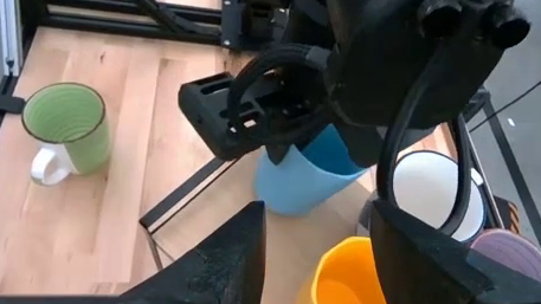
If this photo were rotated a quarter turn clockwise, would the white handle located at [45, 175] end up above or below the blue mug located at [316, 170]?
(a) above (b) below
=> (a)
Suppose the photo fades out column by column, beginning on the right. Is the white handle gone before the middle of the picture?
(a) no (b) yes
=> (a)
